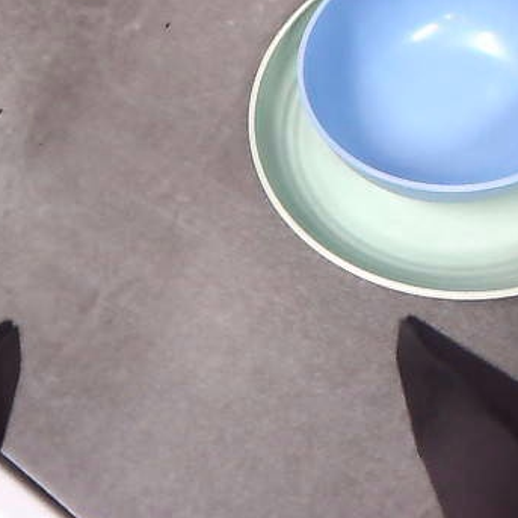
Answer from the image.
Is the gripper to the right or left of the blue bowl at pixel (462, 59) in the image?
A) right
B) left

B

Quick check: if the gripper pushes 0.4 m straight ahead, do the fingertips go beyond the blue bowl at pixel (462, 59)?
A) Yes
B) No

A

